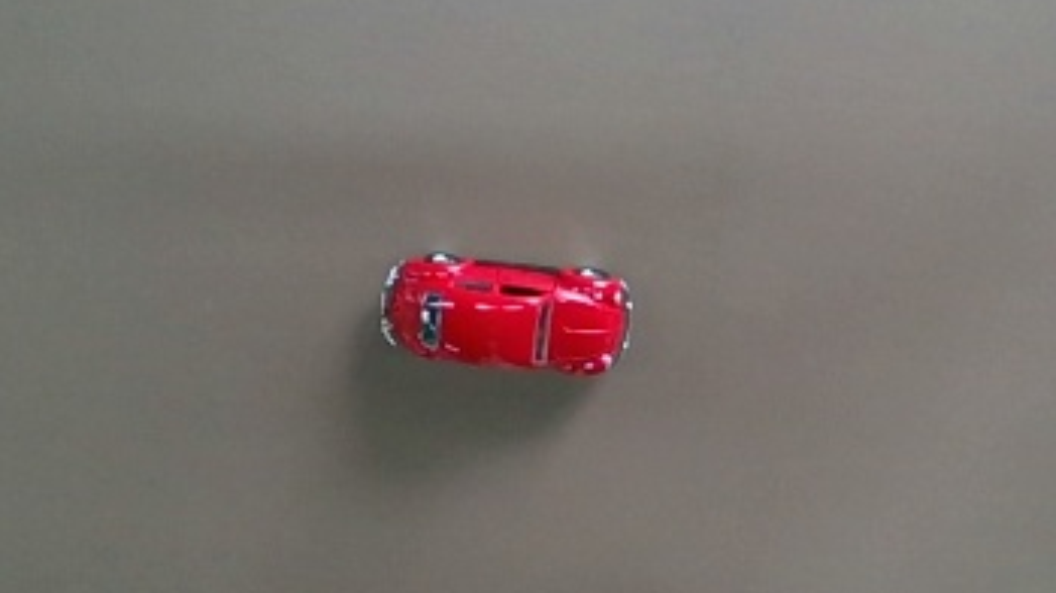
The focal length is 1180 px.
**What's the minimum gripper opening that fits around the red beetle toy in cm?**
Around 4 centimeters.

**how far away is the red beetle toy from the camera in this shot
Measure in cm.**
Around 51 centimeters.

**What's the end-to-end length of the red beetle toy in cm?**
Around 11 centimeters.

